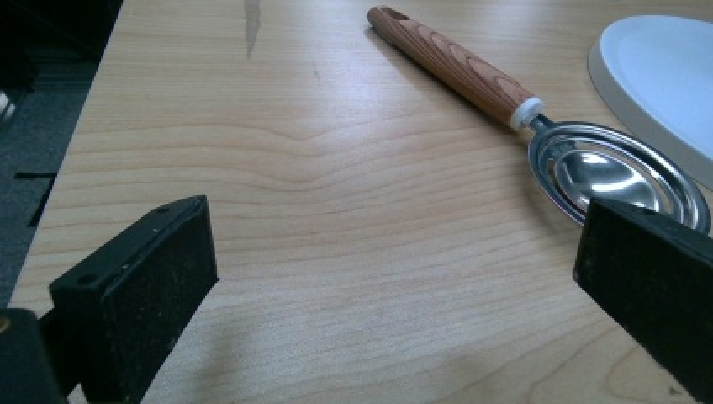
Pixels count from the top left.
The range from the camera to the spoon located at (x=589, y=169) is 6.2 in.
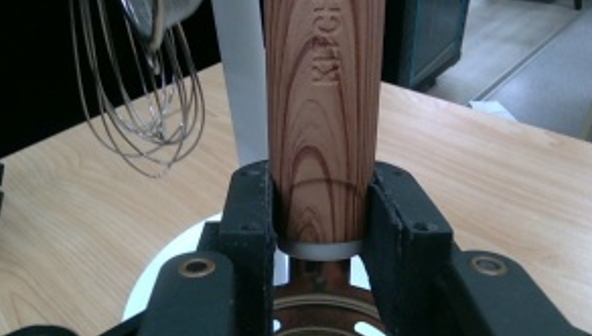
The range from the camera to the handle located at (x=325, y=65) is 3.5 in.
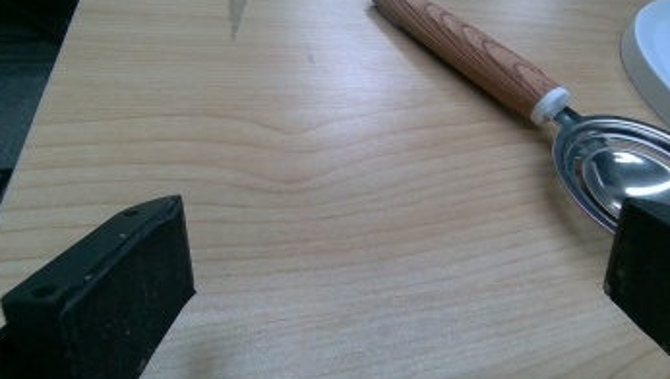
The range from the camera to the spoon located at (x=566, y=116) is 6.6 in.
